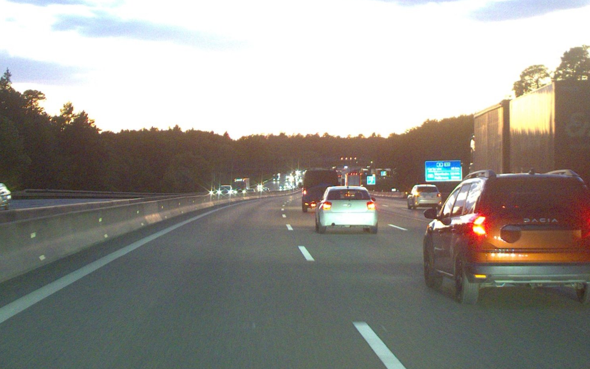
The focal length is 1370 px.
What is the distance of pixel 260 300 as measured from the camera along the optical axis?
17575 mm

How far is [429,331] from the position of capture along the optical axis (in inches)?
560

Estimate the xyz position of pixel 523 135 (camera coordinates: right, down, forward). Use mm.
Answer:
(6719, -1431, 40429)

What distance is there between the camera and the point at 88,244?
29.0m

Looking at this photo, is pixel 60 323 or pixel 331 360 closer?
pixel 331 360

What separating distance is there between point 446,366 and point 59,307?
6.37 meters

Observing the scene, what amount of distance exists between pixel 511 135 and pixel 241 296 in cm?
2581

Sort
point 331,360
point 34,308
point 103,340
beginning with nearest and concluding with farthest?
point 331,360
point 103,340
point 34,308

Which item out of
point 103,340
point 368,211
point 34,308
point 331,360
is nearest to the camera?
point 331,360

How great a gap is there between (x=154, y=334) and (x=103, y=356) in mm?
1830

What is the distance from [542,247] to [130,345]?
4836mm

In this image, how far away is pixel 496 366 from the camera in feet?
37.8

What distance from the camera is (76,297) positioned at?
1778 cm

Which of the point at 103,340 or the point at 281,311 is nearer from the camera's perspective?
the point at 103,340

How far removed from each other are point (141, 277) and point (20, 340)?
856 centimetres

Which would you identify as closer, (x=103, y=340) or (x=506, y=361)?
(x=506, y=361)

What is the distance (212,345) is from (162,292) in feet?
19.9

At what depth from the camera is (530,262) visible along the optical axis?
1485 cm

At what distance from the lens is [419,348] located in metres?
12.7

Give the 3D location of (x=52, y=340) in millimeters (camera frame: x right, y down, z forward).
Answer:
(-2322, 1484, 12980)

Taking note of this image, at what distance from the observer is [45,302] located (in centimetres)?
1693

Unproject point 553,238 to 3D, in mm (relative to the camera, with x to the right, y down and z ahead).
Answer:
(2785, 575, 14815)

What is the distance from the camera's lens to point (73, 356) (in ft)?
39.1
